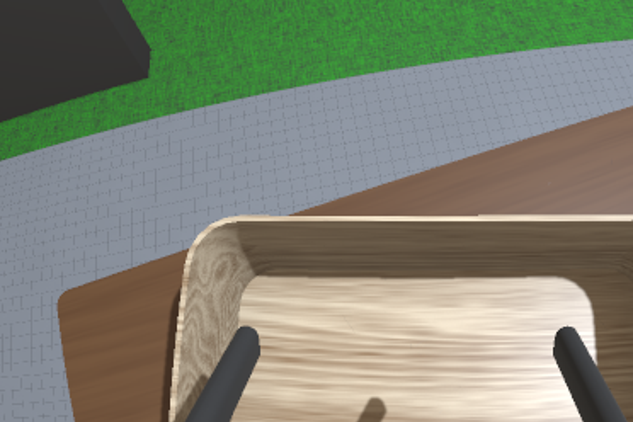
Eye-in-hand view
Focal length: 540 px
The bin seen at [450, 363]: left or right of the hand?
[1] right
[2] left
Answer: [1] right
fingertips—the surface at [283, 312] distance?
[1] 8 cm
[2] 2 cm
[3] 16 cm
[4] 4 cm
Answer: [3] 16 cm
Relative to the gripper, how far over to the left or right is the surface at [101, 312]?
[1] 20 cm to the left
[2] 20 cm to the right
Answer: [1] 20 cm to the left
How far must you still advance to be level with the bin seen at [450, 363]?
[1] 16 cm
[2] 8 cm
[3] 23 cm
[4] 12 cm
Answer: [4] 12 cm
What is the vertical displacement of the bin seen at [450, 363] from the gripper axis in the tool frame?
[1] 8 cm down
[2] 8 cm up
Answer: [1] 8 cm down
